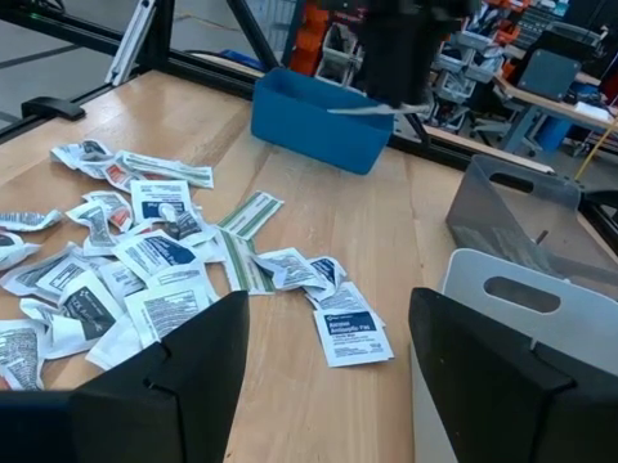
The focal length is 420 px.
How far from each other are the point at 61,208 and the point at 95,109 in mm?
209

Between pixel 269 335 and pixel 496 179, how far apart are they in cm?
38.1

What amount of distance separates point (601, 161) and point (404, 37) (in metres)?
4.760

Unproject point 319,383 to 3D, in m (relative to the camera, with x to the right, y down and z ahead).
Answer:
(0.007, 0.102, 0.277)

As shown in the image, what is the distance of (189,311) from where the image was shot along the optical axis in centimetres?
28.1

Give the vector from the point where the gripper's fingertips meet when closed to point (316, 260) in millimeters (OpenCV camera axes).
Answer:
(1, 7, 263)

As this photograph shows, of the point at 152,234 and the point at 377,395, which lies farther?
the point at 152,234

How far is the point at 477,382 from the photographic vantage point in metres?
0.076

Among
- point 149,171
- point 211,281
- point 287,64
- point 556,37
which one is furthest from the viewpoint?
point 287,64

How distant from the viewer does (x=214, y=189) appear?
42.5 cm

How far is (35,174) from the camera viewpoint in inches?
14.09

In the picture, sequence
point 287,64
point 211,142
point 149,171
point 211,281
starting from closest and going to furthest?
point 211,281 → point 149,171 → point 211,142 → point 287,64

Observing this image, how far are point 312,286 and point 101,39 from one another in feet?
1.873

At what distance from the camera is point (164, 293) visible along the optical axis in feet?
0.922

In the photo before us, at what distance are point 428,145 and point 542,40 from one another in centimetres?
169.4

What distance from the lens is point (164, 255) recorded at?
0.311 meters

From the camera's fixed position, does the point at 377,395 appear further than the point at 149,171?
No

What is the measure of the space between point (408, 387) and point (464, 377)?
236 mm

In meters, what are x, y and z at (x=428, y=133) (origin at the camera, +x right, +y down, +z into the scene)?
(0.206, -0.172, 0.736)

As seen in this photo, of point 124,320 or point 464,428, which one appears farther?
point 124,320

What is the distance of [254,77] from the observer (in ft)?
2.278

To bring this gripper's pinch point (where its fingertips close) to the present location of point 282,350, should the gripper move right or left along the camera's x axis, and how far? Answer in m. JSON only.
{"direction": "left", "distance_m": 0.024}

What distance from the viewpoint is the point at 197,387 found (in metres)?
0.065

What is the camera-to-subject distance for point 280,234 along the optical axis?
39.8 centimetres

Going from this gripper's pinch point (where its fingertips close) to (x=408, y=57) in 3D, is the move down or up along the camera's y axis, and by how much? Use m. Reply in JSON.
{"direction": "up", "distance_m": 0.168}

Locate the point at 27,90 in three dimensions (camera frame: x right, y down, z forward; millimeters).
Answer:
(-1541, -772, 2181)

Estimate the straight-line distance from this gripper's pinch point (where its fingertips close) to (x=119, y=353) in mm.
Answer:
186
